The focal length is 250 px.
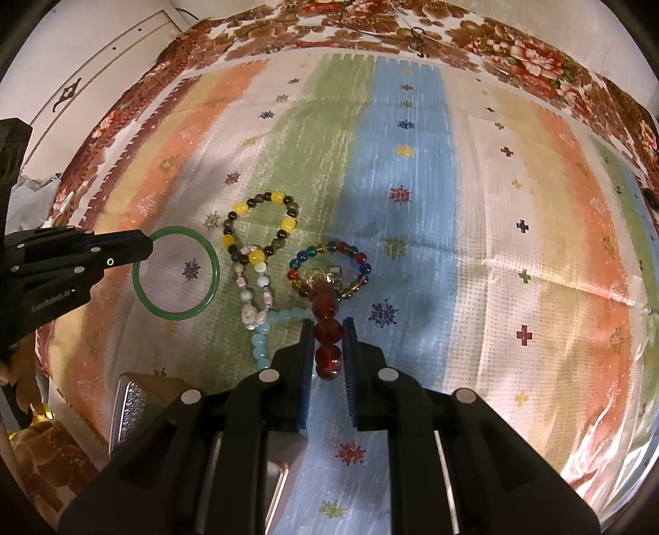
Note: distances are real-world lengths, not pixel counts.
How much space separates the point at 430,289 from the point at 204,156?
0.32 meters

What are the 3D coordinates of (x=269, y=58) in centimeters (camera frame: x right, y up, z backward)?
(-12.9, 44.7, -39.5)

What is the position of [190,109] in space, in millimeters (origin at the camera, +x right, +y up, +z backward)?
(-261, 294, -353)

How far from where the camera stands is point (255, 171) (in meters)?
0.27

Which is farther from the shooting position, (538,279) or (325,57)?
(325,57)

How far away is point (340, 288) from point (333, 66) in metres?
0.40

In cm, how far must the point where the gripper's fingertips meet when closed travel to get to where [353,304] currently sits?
7.7

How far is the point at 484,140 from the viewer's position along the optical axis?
257 millimetres

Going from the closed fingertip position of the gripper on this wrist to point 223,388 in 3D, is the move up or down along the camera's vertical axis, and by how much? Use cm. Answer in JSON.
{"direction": "down", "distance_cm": 7.0}

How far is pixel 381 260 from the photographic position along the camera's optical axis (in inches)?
8.41

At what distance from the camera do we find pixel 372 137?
10.53 inches

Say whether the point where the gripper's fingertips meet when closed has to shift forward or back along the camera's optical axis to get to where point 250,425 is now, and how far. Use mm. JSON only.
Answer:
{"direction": "back", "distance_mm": 75}

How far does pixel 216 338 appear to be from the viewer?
0.20 metres

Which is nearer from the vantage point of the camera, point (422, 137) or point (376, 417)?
point (376, 417)

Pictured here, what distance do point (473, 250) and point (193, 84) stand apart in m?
0.63

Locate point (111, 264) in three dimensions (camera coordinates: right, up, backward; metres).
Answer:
(-0.137, 0.001, -0.115)

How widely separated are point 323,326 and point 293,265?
105mm

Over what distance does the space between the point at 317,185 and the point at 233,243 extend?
0.10 metres

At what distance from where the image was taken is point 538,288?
187 millimetres

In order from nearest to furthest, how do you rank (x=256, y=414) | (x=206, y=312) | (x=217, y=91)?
(x=256, y=414)
(x=206, y=312)
(x=217, y=91)

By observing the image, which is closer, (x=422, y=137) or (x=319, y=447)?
(x=319, y=447)

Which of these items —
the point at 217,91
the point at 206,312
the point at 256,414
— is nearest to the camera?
the point at 256,414

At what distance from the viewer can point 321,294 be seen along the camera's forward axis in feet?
0.42

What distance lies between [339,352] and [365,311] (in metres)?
0.08

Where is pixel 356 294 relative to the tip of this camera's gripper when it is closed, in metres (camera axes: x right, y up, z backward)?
(0.021, 0.014, -0.077)

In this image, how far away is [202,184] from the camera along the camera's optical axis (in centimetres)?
27.0

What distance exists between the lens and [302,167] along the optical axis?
0.26 metres
